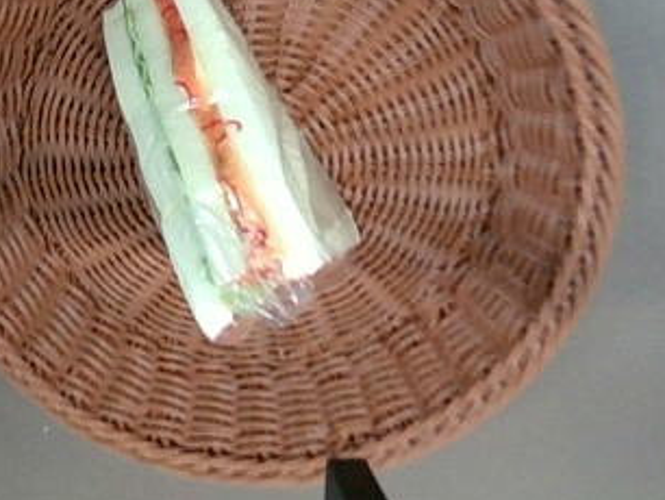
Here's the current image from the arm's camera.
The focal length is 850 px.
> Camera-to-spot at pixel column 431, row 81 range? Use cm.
approx. 37.1 centimeters
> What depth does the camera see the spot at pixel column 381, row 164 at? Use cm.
approx. 38.2 centimeters
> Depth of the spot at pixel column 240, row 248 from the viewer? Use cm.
approx. 28.4 centimeters
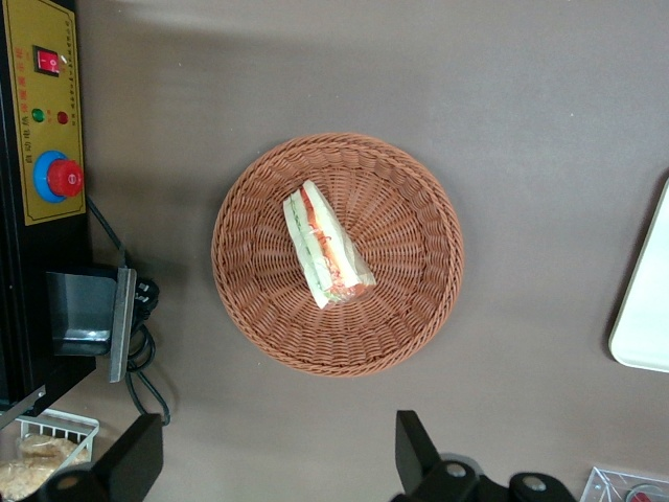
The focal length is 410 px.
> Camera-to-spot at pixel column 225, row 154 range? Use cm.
approx. 50.4 centimeters
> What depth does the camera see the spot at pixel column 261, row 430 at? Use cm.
approx. 60.3 centimeters
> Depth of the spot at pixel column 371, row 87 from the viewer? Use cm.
approx. 47.2 centimeters
